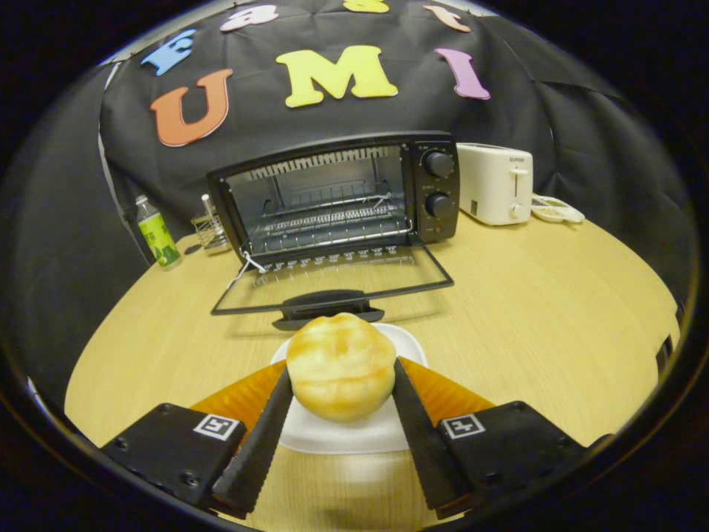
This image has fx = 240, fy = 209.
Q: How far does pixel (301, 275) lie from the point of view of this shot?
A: Around 34.3 cm
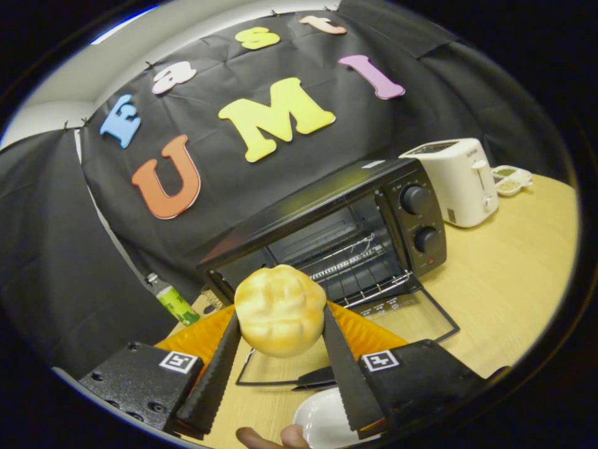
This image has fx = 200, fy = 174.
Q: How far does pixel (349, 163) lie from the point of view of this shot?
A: Around 60.9 cm
